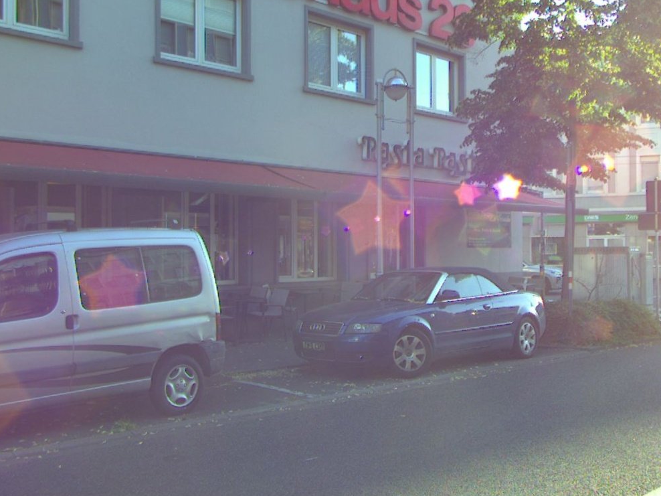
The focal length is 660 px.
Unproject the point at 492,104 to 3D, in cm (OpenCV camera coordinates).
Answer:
(323, -278, 1356)

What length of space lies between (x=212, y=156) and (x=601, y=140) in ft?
26.9

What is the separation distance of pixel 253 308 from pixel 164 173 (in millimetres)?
3229

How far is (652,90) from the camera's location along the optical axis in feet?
37.5

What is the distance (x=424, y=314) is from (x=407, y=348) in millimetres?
542

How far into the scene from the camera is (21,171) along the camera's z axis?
7692 mm

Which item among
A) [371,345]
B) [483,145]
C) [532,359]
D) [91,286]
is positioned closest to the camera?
[91,286]

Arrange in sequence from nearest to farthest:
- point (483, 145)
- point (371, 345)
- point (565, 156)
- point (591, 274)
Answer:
point (371, 345) → point (565, 156) → point (483, 145) → point (591, 274)

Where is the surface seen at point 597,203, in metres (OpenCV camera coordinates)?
(16.15, -2.60, 41.56)

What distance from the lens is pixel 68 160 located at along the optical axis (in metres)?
8.65

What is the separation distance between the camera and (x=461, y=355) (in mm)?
9931

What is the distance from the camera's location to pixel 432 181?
15434 mm

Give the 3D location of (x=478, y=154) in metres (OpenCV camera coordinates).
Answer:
(3.04, -1.87, 14.01)

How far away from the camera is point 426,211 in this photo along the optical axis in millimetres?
16067

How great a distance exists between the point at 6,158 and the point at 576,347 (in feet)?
29.1

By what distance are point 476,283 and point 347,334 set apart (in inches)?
110

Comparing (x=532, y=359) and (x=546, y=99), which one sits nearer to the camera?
(x=532, y=359)

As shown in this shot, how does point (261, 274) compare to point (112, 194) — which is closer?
point (112, 194)

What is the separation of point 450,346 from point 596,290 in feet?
22.9

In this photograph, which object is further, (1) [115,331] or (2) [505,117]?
(2) [505,117]

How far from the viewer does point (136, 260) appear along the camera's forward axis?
19.8 ft

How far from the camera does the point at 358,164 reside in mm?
14420

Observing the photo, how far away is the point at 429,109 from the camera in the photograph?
16.1 m
